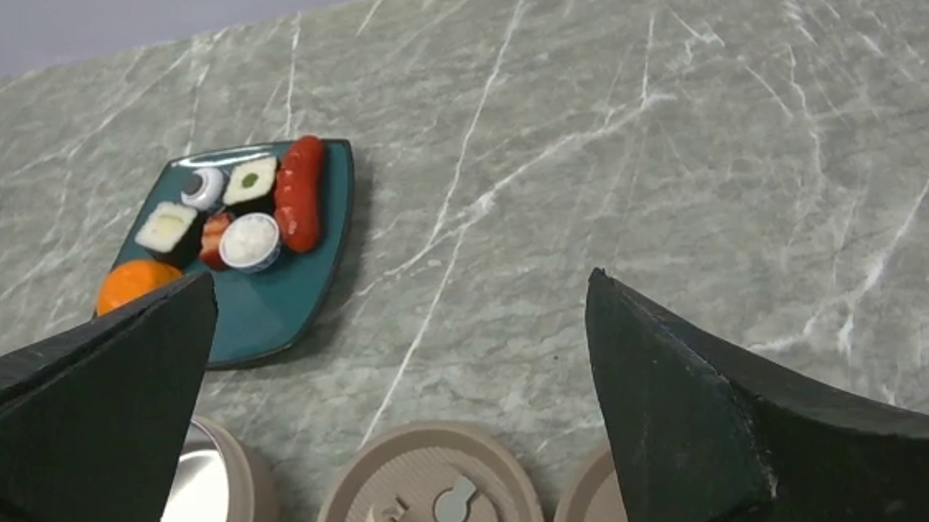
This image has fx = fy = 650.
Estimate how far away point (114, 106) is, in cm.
65.7
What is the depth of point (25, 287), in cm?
52.9
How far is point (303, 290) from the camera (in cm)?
41.8
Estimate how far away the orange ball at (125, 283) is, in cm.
41.9
